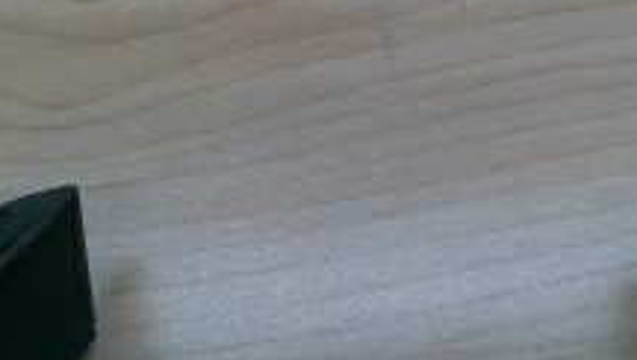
Input: Depth to the point at (600, 134), please.
Output: Around 11.4 centimeters.
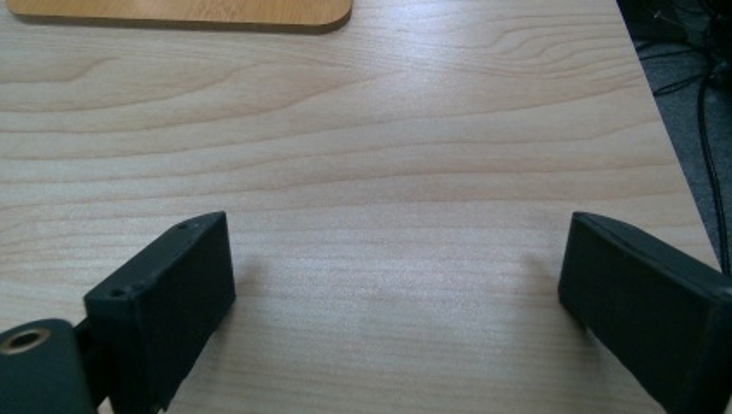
Input: Depth to the point at (358, 99), please.
Output: Around 13.0 centimeters.
